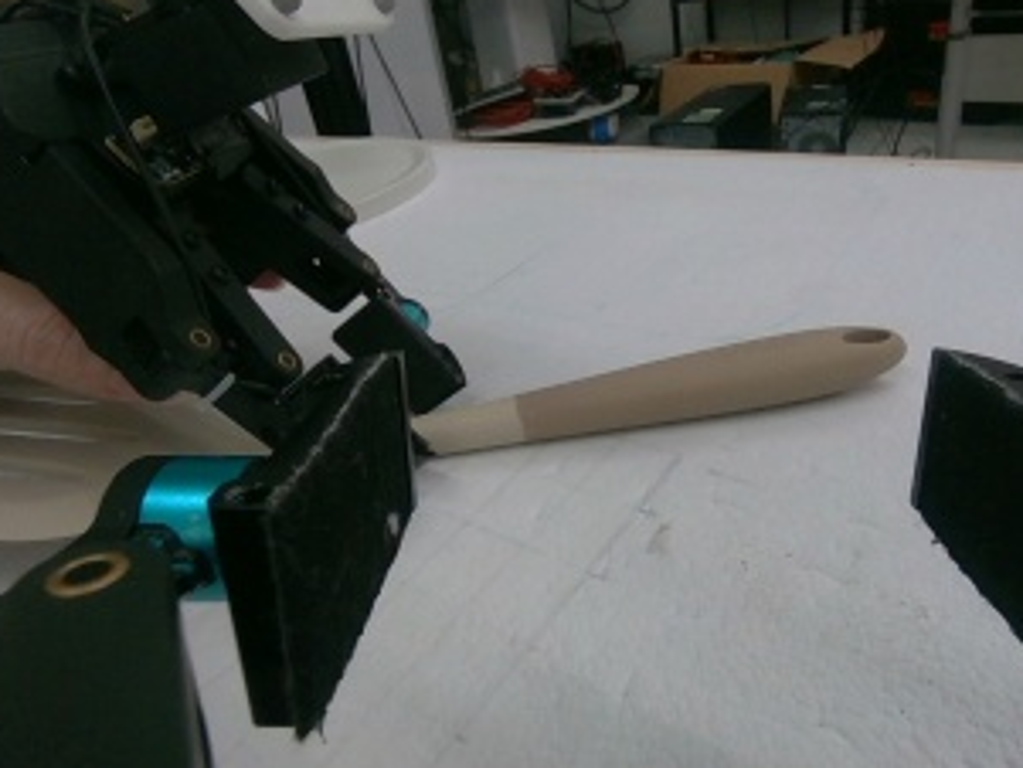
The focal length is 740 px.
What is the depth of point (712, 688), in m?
0.14
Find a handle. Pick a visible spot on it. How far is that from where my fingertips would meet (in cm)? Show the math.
Where the fingertips would meet: pixel (646, 412), depth: about 11.2 cm
Handle: pixel (800, 365), depth: about 21.1 cm
Forward = object depth - fingertip depth = 21.1 - 11.2 = 9.9 cm
Right of the fingertips: about 5.2 cm
Down from the fingertips: about -0.8 cm
Total distance = sqrt(forward^2 + right^2 + down^2) = sqrt(9.9^2 + 5.2^2 + (-0.8)^2) = 11.2 cm
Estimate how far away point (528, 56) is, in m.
3.23
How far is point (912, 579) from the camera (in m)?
0.16
